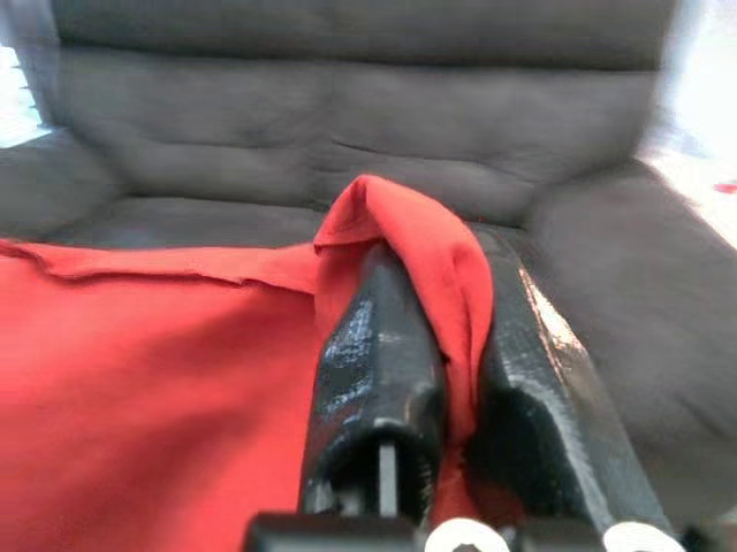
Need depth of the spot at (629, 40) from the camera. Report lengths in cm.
88.3 cm.
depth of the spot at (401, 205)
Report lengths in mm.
That's 71 mm.
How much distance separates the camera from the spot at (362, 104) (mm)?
The spot at (362, 104) sits about 972 mm away.
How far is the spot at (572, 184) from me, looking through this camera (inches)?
37.0 in from the camera.
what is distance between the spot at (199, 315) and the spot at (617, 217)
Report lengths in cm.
Around 88.2 cm.
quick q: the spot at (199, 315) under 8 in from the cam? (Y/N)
Y
